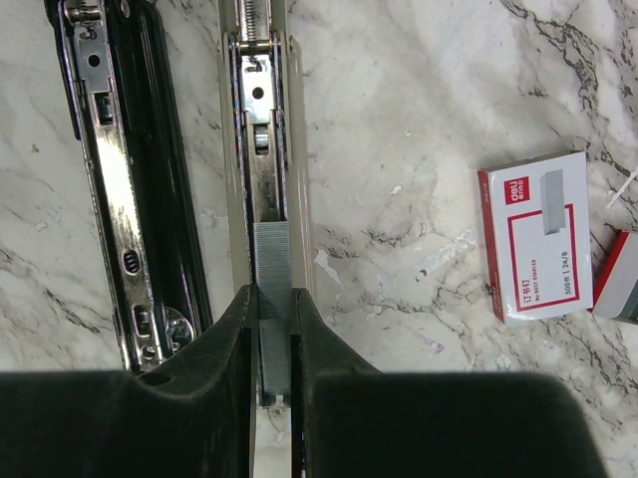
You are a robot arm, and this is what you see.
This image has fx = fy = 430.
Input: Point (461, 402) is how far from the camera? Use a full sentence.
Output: From the lens, point (461, 402) is about 3.3 centimeters away.
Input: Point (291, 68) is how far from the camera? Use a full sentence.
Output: From the lens, point (291, 68) is about 16.4 centimeters away.
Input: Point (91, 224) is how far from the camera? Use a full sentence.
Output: From the lens, point (91, 224) is about 18.3 centimeters away.
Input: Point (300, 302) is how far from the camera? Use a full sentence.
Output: From the lens, point (300, 302) is about 12.4 centimeters away.
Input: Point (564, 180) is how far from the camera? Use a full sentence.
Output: From the lens, point (564, 180) is about 17.8 centimeters away.
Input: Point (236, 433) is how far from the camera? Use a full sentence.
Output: From the lens, point (236, 433) is about 7.6 centimeters away.
